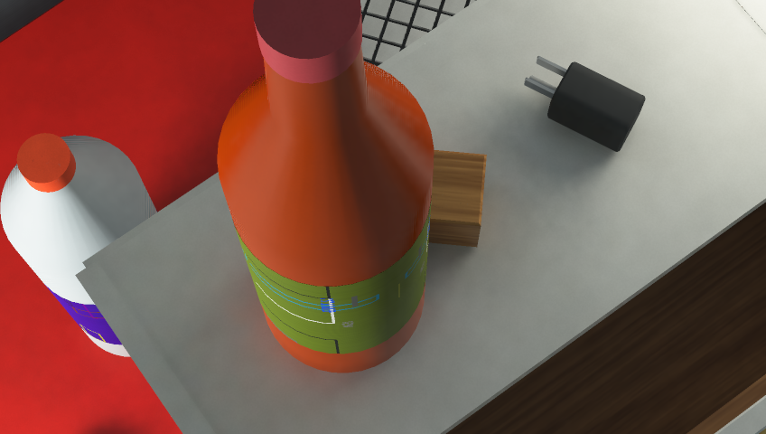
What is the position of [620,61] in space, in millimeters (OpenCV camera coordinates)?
(117, -77, 737)

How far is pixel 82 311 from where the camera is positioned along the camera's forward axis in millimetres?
1000

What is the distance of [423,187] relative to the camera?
518 mm

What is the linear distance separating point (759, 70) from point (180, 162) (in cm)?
55.6

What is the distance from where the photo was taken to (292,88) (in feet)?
1.426

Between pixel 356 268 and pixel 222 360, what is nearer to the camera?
pixel 356 268

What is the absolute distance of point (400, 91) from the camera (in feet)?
1.690

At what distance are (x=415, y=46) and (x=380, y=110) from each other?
261 millimetres

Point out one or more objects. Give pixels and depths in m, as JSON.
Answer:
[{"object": "bottle", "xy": [329, 188], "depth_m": 0.487}, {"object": "cube", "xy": [457, 198], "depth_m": 0.679}]

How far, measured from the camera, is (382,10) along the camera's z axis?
1192 mm

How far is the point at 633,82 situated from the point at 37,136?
13.29 inches

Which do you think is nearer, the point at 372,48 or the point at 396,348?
the point at 396,348

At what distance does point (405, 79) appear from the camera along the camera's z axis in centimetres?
73.5

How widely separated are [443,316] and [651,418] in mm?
152

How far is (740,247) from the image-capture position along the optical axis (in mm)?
811

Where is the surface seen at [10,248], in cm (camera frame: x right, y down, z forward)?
(-28.6, 2.4, 115.2)

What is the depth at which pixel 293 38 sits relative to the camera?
0.413 m

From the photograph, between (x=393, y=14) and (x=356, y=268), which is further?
(x=393, y=14)
